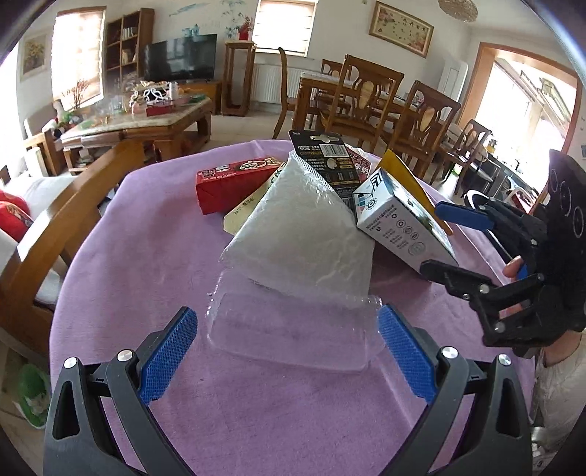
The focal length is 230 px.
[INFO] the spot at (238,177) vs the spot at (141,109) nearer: The spot at (238,177).
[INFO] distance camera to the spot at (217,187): 0.185 meters.
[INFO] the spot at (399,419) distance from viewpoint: 0.101 meters.
